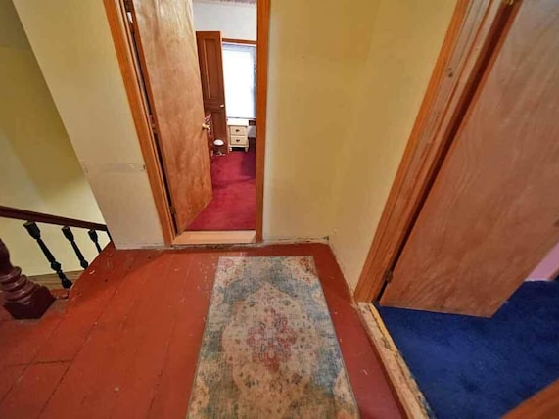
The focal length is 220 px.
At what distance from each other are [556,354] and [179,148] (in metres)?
2.73

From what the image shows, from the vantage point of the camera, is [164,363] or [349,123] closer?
[164,363]

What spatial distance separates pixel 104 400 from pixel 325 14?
7.38 ft

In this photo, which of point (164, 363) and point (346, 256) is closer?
point (164, 363)

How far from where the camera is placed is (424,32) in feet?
2.86

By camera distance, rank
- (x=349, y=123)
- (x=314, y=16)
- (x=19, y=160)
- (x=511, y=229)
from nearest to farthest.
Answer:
(x=511, y=229)
(x=314, y=16)
(x=349, y=123)
(x=19, y=160)

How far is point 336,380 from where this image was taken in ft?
3.66

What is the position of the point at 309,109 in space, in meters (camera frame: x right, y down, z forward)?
(0.20, -0.67, 1.47)

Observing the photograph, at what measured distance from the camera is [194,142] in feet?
6.89

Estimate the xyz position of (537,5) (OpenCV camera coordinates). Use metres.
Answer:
(0.73, -0.57, 0.62)

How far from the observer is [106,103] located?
4.43ft

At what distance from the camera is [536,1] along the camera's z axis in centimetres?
62

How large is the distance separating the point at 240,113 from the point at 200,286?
13.3 ft

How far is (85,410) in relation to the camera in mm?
1002

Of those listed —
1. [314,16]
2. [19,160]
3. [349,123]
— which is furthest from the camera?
[19,160]

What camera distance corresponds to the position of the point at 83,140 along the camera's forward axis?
1.44 metres

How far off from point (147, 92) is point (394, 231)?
1.72 m

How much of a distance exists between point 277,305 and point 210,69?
3836mm

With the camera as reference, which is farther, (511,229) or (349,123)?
(349,123)

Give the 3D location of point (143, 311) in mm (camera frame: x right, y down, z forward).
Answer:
(-866, 652, 1409)

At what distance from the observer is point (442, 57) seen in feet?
2.55

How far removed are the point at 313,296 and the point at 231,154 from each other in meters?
3.48

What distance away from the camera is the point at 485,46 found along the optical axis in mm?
719
